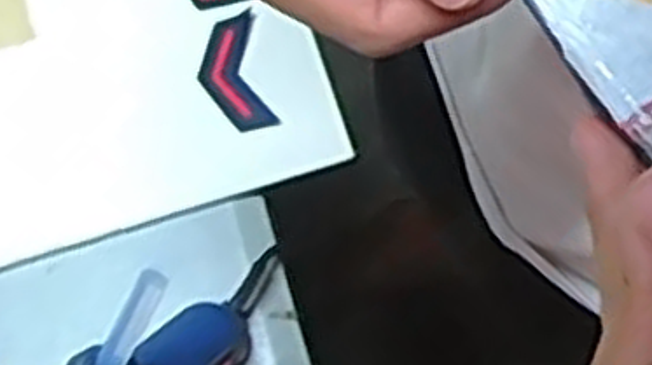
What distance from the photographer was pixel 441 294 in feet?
4.29

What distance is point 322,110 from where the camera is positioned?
24.31 inches

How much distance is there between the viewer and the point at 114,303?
1.986 ft

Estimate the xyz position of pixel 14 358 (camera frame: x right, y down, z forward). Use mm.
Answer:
(-151, 86, 597)

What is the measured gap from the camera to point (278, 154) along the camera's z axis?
2.035ft

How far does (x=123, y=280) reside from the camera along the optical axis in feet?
2.00

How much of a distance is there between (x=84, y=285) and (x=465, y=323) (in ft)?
2.49

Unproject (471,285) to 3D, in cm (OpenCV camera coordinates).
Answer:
(16.3, 11.5, 131.3)

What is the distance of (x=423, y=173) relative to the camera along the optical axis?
1307mm

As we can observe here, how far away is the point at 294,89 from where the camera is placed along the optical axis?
0.62 metres

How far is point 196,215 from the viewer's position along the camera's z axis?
2.021 feet

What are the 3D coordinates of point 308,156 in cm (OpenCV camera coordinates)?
(-0.8, -1.4, 61.4)

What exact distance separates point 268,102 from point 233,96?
0.061ft

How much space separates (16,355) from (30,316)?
2.0cm

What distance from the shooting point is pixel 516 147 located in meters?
0.45

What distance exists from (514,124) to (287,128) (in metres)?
0.20
